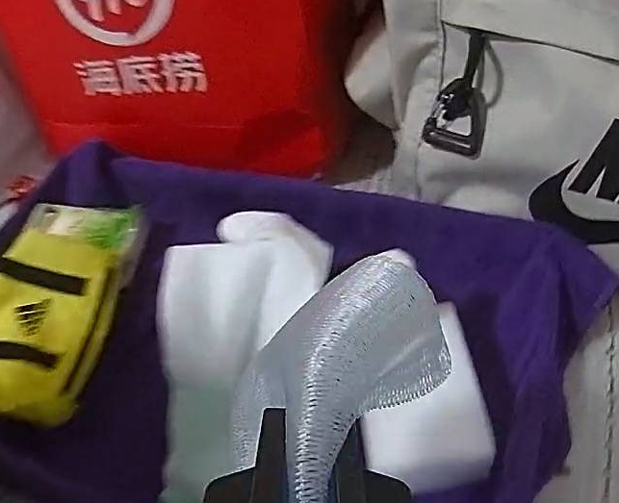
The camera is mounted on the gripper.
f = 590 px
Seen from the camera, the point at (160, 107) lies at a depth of 37.2 centimetres.
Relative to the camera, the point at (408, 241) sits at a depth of 32.2 centimetres.
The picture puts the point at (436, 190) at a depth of 32.2 centimetres.
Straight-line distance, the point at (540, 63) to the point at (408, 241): 12.0 centimetres.
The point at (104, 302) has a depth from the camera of 30.5 centimetres.
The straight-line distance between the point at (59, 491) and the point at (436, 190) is 24.4 centimetres.
